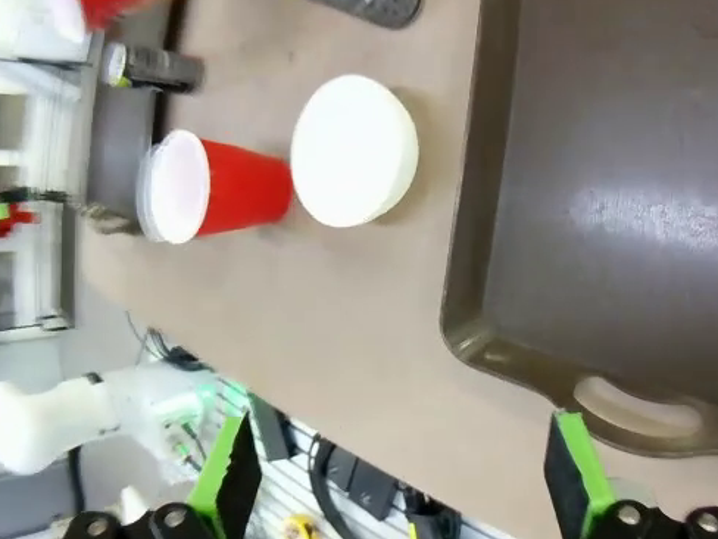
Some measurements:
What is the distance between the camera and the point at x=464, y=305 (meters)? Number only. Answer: 0.362
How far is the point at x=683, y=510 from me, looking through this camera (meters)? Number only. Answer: 0.274
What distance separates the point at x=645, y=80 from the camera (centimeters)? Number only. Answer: 27.5
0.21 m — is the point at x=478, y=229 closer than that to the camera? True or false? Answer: False
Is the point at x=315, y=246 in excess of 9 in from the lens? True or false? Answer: True
